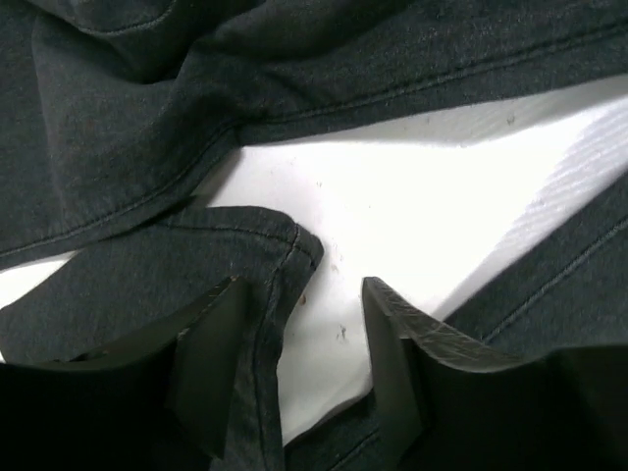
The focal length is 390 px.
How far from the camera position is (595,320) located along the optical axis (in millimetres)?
156

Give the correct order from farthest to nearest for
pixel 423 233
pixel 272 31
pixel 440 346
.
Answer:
1. pixel 423 233
2. pixel 272 31
3. pixel 440 346

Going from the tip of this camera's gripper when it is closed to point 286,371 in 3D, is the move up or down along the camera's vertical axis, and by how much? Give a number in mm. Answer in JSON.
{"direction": "down", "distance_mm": 55}

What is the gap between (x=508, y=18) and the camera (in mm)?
130

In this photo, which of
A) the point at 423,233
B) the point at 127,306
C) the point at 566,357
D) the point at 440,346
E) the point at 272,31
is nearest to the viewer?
the point at 566,357

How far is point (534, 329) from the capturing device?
0.163 meters

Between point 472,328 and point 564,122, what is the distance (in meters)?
0.095

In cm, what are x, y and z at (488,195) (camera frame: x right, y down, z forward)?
(7.6, -2.0, 16.9)

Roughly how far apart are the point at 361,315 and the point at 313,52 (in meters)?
0.124

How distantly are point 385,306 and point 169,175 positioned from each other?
125 mm

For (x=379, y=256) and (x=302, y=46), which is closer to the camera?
(x=302, y=46)

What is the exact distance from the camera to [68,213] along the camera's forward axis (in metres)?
0.203

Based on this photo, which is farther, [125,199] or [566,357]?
[125,199]

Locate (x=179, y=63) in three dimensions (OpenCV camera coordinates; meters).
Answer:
(-0.063, -0.081, 0.174)

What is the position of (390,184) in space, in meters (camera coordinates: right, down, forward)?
(0.034, -0.026, 0.181)

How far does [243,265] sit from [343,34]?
107 mm

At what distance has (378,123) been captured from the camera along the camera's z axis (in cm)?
17.8

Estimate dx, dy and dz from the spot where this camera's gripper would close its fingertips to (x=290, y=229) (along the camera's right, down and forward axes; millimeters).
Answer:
(-6, -22, 23)

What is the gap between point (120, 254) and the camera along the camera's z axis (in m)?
0.204

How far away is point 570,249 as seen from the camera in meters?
0.154

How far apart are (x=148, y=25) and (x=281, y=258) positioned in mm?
107

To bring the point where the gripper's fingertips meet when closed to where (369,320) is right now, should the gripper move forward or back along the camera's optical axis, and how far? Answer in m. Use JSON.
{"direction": "back", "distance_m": 0.028}

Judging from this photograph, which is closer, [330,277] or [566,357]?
[566,357]

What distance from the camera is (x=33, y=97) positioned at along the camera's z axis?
0.225 metres

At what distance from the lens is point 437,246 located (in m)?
0.178

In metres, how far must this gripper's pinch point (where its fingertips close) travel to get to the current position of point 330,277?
0.047

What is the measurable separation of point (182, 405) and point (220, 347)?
2.9 centimetres
